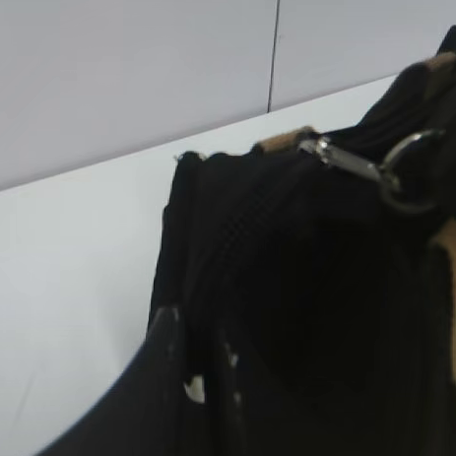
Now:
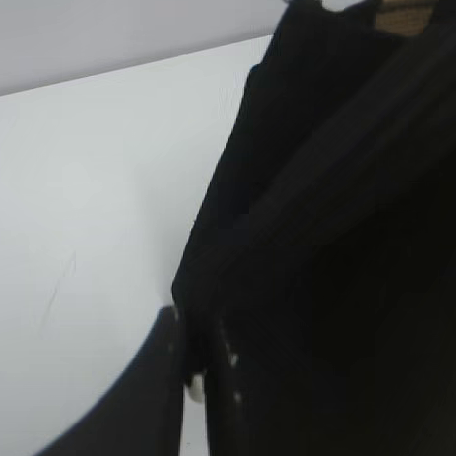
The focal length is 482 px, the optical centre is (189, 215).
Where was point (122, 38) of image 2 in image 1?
[87, 138]
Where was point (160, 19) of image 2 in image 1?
[121, 118]
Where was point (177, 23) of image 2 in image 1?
[138, 121]
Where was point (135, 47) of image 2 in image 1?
[99, 145]
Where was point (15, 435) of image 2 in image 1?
out of view
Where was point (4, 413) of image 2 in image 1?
out of view
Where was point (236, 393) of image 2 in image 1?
on the gripper
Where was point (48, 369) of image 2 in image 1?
out of view
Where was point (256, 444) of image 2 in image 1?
on the gripper
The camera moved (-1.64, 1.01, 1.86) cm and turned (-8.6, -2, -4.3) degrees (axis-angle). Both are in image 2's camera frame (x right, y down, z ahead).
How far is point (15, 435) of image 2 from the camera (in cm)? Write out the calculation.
Same point in image 1: out of view, so can't triangulate
Depth by eye ≈ 23.1 cm
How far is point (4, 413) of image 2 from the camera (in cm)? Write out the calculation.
Same point in image 1: out of view, so can't triangulate
Depth by eye ≈ 23.8 cm
